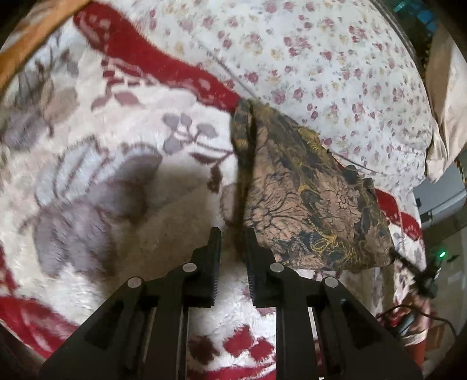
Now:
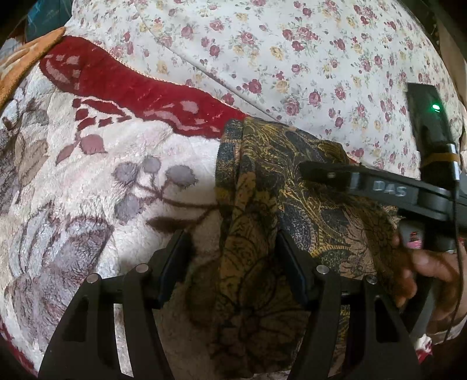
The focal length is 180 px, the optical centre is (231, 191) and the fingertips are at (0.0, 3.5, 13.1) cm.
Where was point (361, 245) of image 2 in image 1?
[328, 196]
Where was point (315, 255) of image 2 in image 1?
[300, 190]
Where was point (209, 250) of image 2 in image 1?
[230, 178]
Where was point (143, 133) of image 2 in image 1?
[175, 96]
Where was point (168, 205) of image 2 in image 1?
[201, 146]
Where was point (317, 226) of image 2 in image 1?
[299, 175]
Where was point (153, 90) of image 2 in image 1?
[172, 65]
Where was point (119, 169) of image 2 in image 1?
[167, 117]
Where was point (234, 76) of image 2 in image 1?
[238, 67]
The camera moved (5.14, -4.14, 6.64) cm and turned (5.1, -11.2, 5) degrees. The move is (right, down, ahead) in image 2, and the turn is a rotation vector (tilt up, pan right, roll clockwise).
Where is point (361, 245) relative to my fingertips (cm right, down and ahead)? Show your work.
Same point in image 1: (328, 196)
Lens distortion: too large to triangulate
Estimated depth ≈ 13.3 cm
Right of the camera ≈ 12.5 cm
Down from the camera ≈ 5.2 cm
From the fingertips = (right, down, depth) - fingertips = (12.5, 5.2, 13.3) - (0.0, 3.5, 13.1) = (12.5, 1.7, 0.2) cm
Between the fingers? no
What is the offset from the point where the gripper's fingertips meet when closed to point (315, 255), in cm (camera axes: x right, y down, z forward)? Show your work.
Same point in image 1: (300, 190)
Lens distortion: too large to triangulate
Estimated depth ≈ 11.3 cm
Right of the camera ≈ 6.0 cm
Down from the camera ≈ 4.6 cm
From the fingertips = (right, down, depth) - fingertips = (6.0, 4.6, 11.3) - (0.0, 3.5, 13.1) = (6.0, 1.1, -1.8) cm
Between the fingers? no
